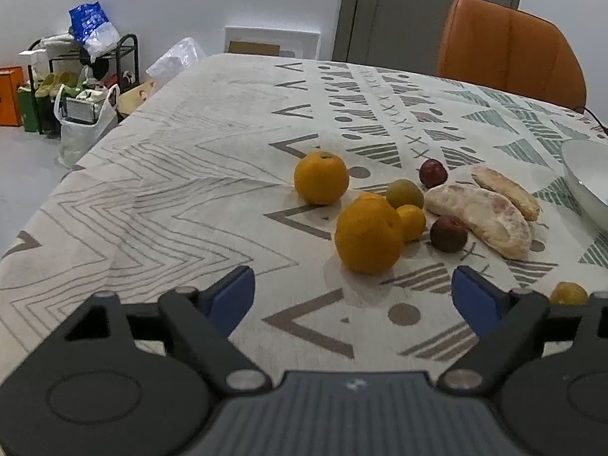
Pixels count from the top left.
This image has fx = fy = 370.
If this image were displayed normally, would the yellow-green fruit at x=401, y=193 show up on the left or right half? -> right
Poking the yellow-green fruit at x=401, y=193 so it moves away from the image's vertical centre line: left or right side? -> left
